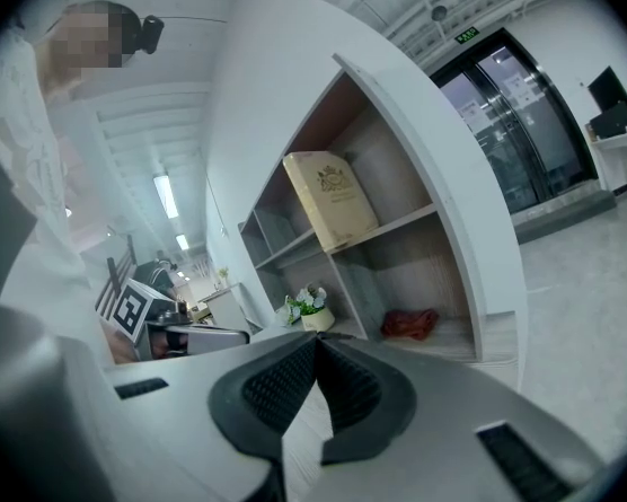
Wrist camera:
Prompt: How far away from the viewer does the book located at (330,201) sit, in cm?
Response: 35.4 cm.

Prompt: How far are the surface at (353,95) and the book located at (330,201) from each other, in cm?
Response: 23.4 cm.

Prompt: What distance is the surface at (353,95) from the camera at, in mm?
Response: 270 mm.

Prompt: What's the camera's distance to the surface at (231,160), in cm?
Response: 106.0 cm.

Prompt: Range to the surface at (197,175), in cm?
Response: 222.0 cm.

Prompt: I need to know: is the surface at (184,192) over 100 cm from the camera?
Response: Yes.

